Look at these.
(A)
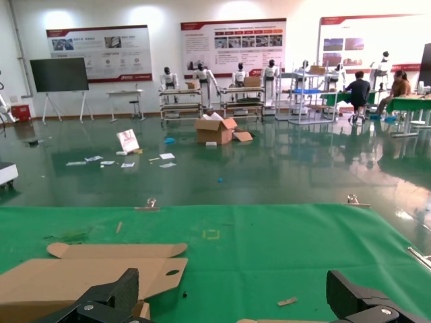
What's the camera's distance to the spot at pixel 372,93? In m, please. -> 6.18m
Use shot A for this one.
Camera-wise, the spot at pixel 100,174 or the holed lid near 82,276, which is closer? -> The holed lid near 82,276
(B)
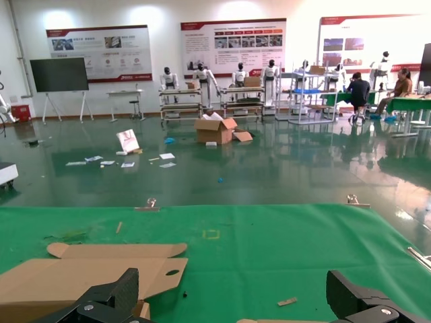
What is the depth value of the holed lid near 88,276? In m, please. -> 0.47m
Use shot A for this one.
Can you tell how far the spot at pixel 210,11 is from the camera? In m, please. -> 6.81m
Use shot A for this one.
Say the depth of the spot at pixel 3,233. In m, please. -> 0.66m
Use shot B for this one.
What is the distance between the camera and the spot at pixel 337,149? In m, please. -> 4.48m
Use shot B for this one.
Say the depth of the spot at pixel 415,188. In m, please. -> 2.97m
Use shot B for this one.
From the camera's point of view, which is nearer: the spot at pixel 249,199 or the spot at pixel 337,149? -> The spot at pixel 249,199
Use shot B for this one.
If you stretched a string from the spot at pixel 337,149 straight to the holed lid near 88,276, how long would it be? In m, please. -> 4.64m
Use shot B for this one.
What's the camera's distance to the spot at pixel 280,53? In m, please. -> 7.13m
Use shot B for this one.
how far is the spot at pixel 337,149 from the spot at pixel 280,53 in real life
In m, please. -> 3.85m
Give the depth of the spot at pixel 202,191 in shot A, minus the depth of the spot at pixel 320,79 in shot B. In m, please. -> -3.66m
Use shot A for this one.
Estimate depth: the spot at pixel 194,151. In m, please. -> 4.41m
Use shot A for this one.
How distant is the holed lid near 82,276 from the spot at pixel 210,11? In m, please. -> 7.58m
